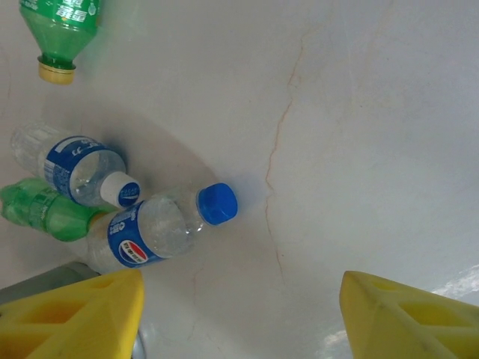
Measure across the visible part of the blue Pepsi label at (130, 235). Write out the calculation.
True size ≈ 5.0 cm
Endpoints: (122, 212), (141, 266)
Size in the image = √((141 − 122)² + (266 − 212)²) = 57 px
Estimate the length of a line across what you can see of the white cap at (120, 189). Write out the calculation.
True size ≈ 3.0 cm
Endpoints: (111, 204), (129, 176)
Size in the image = √((129 − 111)² + (204 − 176)²) = 33 px
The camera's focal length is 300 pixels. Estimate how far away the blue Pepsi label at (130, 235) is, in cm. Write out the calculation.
Distance from the camera = focal length × true size / size in the image = 300 × 5.0 / 57 = 26.3 cm
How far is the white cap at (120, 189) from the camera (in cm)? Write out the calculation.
Distance from the camera = focal length × true size / size in the image = 300 × 3.0 / 33 = 27.3 cm
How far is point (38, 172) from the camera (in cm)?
29.5
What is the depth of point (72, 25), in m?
0.26
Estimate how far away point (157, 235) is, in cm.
23.3
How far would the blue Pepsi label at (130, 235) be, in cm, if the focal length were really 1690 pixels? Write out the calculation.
Distance from the camera = focal length × true size / size in the image = 1690 × 5.0 / 57 = 148.2 cm
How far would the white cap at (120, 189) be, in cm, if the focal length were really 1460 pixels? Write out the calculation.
Distance from the camera = focal length × true size / size in the image = 1460 × 3.0 / 33 = 132.7 cm
